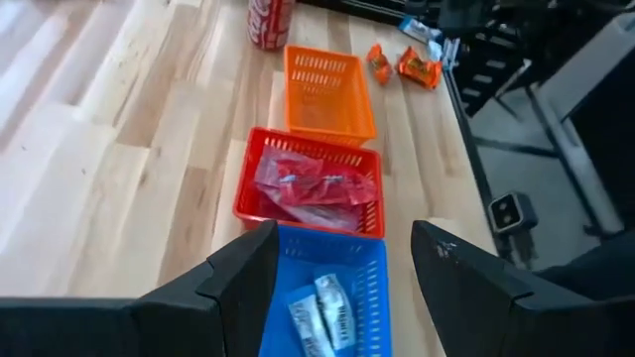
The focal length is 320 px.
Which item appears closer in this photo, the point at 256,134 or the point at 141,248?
the point at 141,248

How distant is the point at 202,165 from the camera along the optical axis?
38.2cm

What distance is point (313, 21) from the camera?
58.9cm

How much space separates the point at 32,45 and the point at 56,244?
28.2 centimetres

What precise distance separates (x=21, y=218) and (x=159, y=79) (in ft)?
0.738

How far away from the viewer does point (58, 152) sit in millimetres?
345

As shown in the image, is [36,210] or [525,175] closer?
[36,210]

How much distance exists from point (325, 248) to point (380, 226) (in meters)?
0.061

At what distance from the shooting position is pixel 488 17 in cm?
43.9

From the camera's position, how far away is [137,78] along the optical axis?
1.384 ft

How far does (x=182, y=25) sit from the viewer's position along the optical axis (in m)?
0.495

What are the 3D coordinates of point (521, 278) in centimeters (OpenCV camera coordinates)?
(4.3, 2.0, 6.7)

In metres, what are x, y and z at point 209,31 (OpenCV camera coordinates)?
(-0.173, -0.237, 0.504)

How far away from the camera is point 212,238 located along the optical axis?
0.341 metres

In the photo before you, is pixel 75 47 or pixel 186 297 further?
pixel 75 47

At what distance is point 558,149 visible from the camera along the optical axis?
80.16 inches

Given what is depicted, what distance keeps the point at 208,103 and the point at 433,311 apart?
411mm

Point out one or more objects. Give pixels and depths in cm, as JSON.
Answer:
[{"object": "orange basket", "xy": [327, 94], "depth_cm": 49.6}]
